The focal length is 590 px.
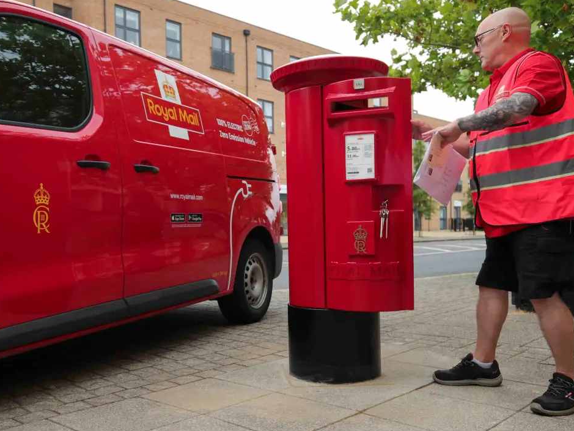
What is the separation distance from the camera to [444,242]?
30851 mm

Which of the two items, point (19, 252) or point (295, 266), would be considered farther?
point (295, 266)

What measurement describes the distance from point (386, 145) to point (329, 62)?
1.93 ft

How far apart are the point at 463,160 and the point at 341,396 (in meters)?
1.59

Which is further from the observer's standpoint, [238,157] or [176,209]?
[238,157]

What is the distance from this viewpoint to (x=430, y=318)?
589cm

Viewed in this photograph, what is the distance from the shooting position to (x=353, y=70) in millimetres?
3452

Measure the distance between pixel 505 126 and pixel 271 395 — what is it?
1.90 metres

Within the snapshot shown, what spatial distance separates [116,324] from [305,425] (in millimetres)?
1474

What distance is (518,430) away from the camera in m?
2.71

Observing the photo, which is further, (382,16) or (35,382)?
(382,16)

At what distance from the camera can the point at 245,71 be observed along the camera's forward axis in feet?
101

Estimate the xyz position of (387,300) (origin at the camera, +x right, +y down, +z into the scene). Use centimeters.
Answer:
(57, 48, 334)

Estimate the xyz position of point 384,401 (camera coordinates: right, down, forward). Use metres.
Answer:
(0.51, 0.98, 3.14)

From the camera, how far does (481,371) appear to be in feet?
11.2

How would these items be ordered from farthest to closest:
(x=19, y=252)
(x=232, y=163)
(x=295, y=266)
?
(x=232, y=163) > (x=295, y=266) > (x=19, y=252)

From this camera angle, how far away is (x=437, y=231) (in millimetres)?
51599

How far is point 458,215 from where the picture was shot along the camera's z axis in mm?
58882

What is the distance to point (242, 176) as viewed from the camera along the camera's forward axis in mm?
5360

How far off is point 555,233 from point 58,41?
119 inches

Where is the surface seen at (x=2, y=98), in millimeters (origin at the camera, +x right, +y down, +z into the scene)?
(-1499, -614, 3056)

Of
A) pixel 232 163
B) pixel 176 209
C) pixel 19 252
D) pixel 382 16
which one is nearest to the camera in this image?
pixel 19 252

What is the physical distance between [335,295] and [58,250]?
1588mm
